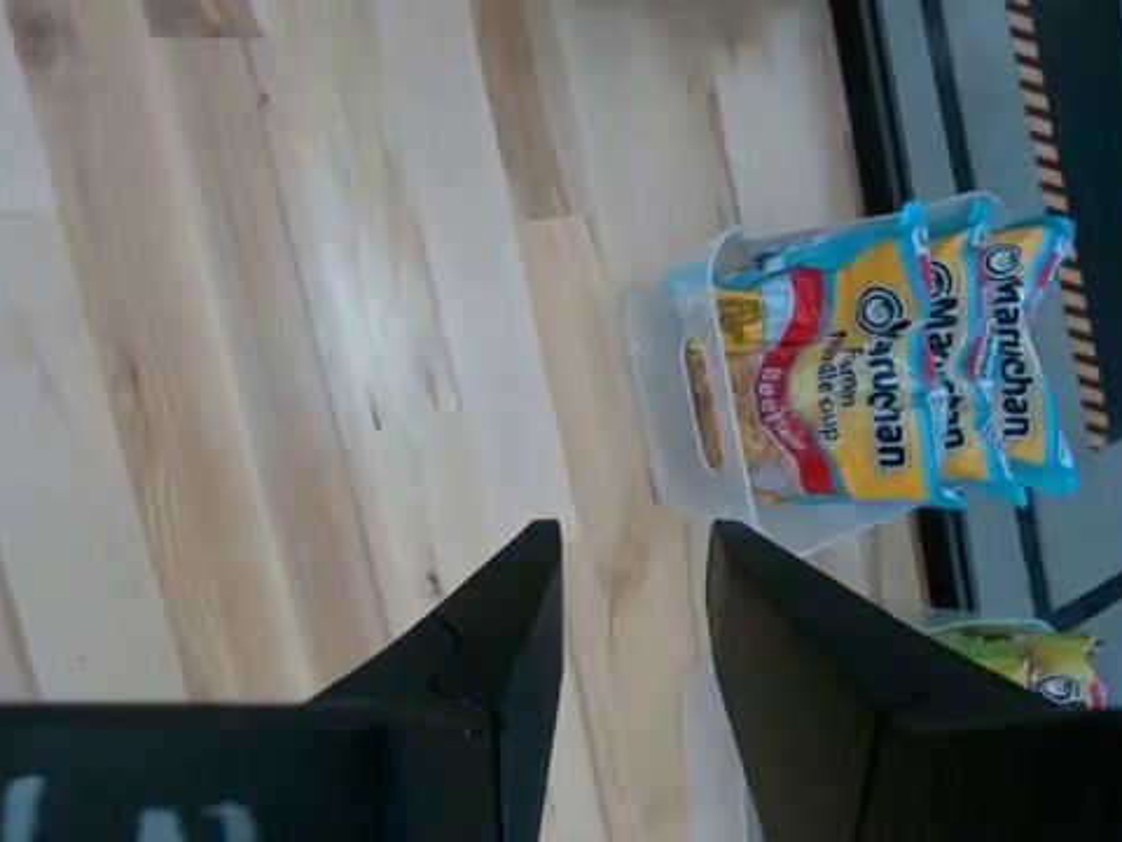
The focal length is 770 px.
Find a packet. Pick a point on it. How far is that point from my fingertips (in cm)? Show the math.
Where the fingertips would meet: at (643, 554), depth: about 10.9 cm
Packet: at (1027, 249), depth: about 36.9 cm
Forward = object depth - fingertip depth = 36.9 - 10.9 = 26.0 cm
Right of the fingertips: about 21.3 cm
Down from the fingertips: about -10.4 cm
Straight-line distance = sqrt(forward^2 + right^2 + down^2) = sqrt(26.0^2 + 21.3^2 + (-10.4)^2) = 35.2 cm
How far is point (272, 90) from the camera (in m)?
0.301
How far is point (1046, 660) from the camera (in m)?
0.378
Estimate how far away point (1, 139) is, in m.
0.258
